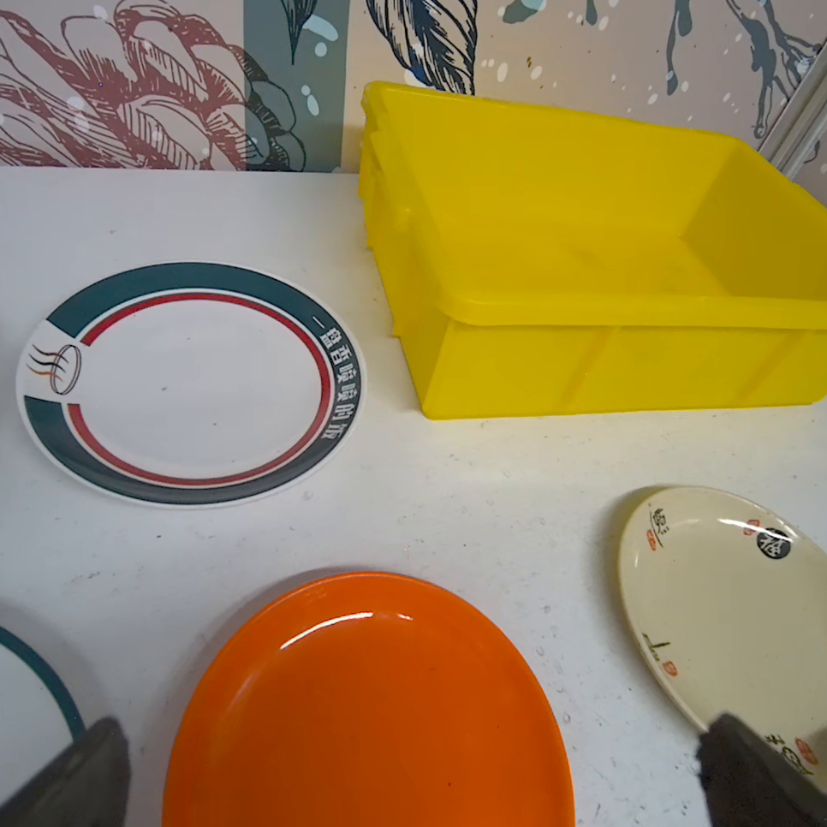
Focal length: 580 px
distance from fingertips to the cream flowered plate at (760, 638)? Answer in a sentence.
From the end effector fingertips to the cream flowered plate at (760, 638) it is 29.4cm.
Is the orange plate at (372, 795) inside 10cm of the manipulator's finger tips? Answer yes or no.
no
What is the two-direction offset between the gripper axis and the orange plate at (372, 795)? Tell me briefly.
Go 1.3cm to the left and 13.8cm down.
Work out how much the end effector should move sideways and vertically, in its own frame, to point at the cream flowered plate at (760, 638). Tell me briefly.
It's 19.1cm to the right and 15.3cm down.
